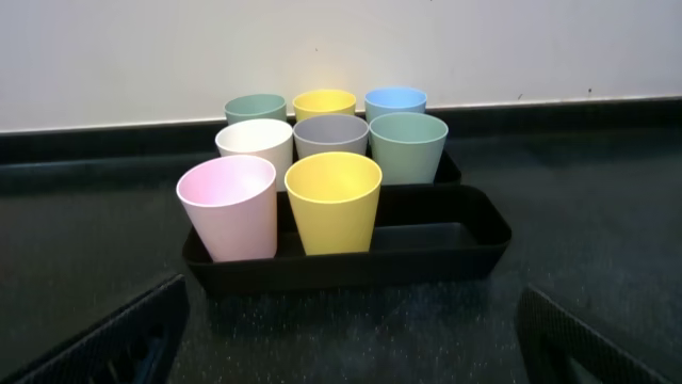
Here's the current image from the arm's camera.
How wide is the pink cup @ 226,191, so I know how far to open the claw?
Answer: 6.6 centimeters
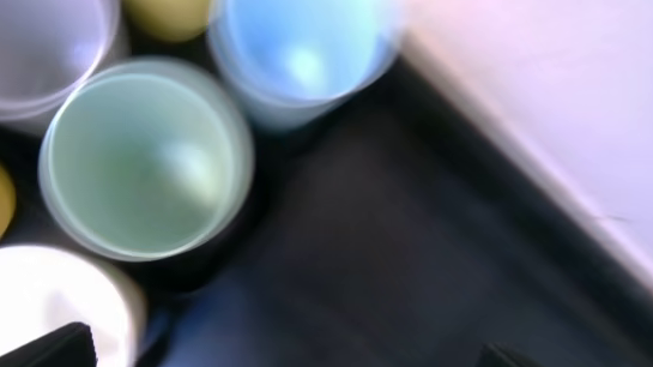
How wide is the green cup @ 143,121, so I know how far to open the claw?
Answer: 7.4 centimeters
